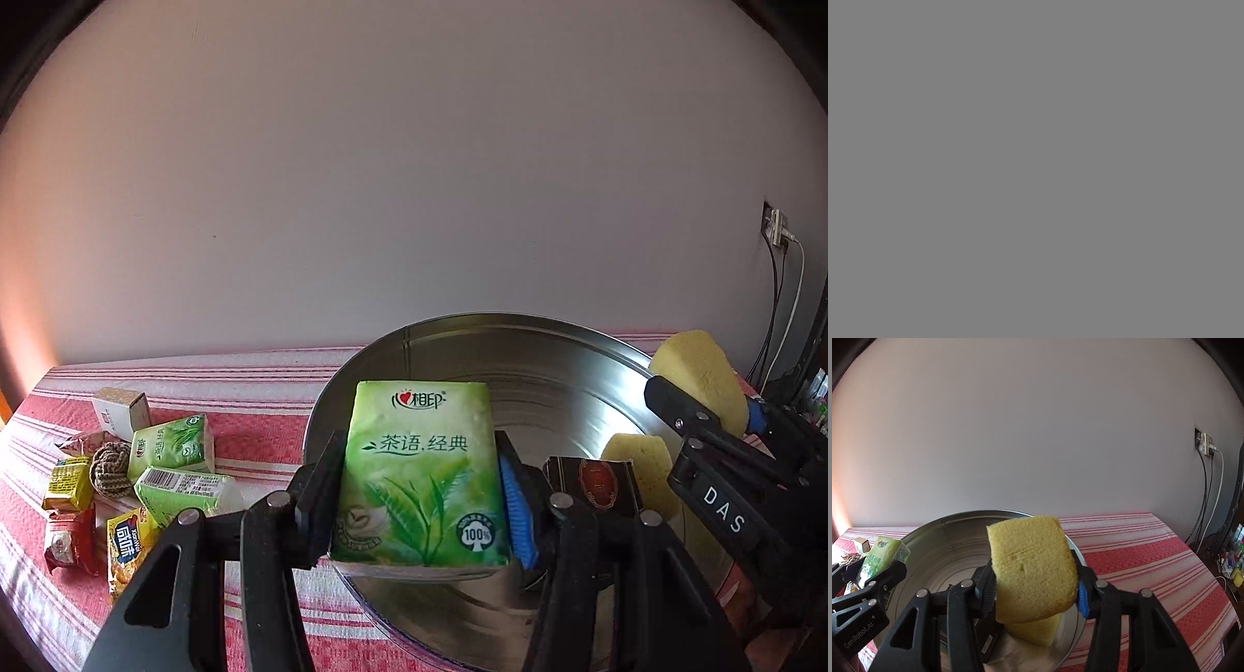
Please report the distance between the lens and the dark box located at 595,480. In centimetres, please.
=> Roughly 13.3 cm from the viewpoint.
distance camera the round metal tin located at 543,355
In centimetres, please.
=> Close to 27.4 cm.
I'd like the distance from the camera to the green tissue pack located at 422,471. In centimetres, please.
=> 9.2 cm or so.
How far does the red striped cloth located at 248,392 sit from the dark box located at 595,480 in centimetres?
=> Looks like 29.0 cm.
